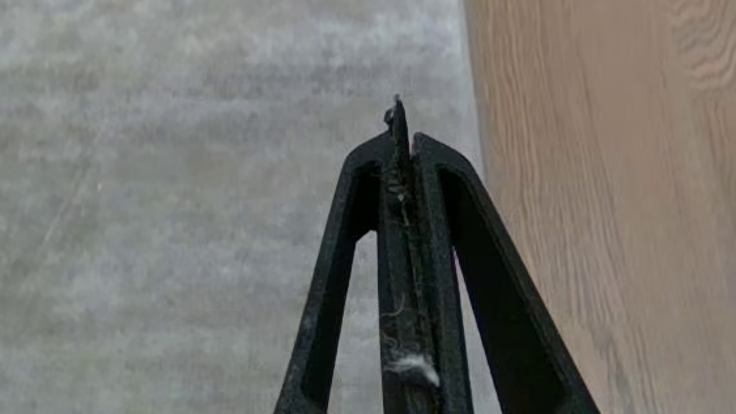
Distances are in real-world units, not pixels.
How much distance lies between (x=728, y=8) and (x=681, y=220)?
0.363 meters

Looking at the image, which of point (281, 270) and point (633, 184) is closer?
point (281, 270)

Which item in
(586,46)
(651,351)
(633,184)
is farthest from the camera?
(586,46)

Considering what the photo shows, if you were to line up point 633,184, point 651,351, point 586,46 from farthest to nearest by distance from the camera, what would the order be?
point 586,46 > point 633,184 > point 651,351

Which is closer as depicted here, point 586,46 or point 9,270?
point 9,270

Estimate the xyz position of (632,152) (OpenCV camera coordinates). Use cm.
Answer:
(29.7, -6.1, 96.9)

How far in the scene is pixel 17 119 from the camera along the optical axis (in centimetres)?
95.6

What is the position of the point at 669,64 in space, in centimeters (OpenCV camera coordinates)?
(36.9, -17.4, 105.2)

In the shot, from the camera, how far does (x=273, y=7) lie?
107.9cm

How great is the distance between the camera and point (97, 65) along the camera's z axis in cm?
100.9

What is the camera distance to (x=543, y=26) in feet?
3.548

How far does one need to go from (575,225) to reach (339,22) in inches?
15.47

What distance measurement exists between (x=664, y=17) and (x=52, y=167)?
781 millimetres

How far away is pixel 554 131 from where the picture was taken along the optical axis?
38.69 inches

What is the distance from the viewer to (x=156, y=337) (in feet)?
2.653

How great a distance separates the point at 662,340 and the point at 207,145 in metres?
0.522

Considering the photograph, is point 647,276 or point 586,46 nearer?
point 647,276

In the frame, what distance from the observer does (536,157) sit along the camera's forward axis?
95.9cm

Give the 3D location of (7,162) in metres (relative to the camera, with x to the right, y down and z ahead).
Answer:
(-0.406, -0.049, 0.922)

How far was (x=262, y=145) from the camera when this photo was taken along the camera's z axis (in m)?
0.947

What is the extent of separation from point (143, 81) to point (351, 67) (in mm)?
250

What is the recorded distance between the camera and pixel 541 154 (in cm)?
96.2

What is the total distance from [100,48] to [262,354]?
464mm
